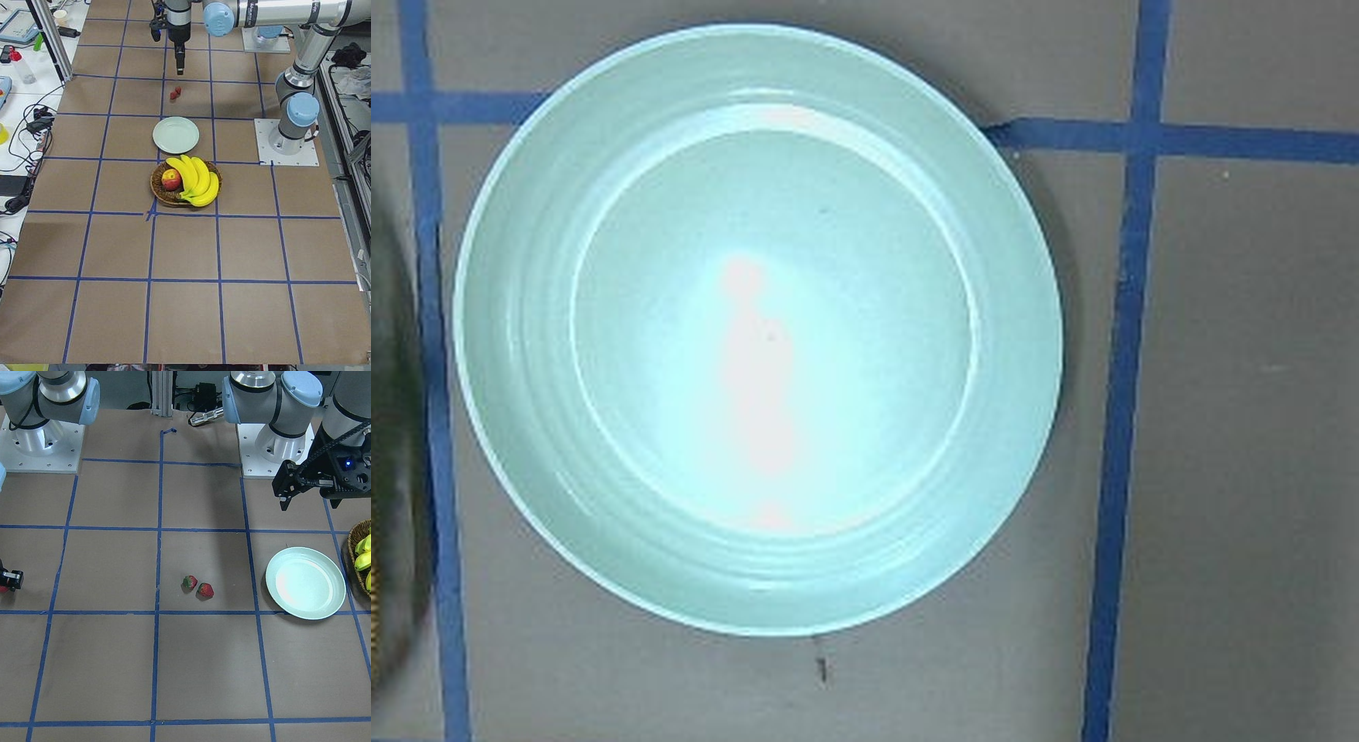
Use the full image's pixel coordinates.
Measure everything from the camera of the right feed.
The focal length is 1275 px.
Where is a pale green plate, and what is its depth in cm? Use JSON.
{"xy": [761, 323], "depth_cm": 42.7}
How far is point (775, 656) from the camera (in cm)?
46.6
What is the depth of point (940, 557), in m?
0.432
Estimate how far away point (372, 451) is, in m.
0.450
